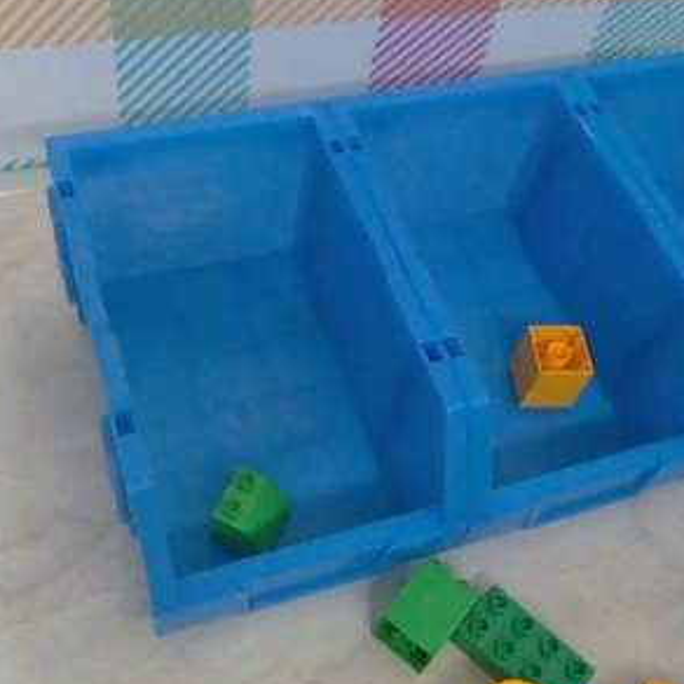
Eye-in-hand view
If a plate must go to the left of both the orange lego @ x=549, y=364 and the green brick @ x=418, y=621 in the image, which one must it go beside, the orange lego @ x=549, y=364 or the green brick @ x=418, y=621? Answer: the green brick
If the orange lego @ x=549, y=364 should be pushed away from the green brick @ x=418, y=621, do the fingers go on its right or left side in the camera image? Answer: left
